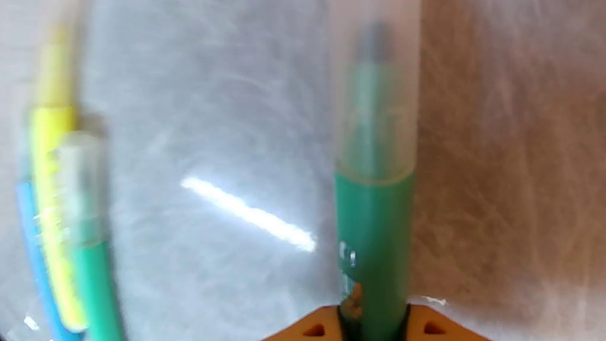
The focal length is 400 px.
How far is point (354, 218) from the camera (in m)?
0.071
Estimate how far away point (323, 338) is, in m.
0.071
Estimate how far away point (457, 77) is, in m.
0.089
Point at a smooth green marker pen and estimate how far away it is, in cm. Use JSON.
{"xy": [372, 122], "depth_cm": 7.1}
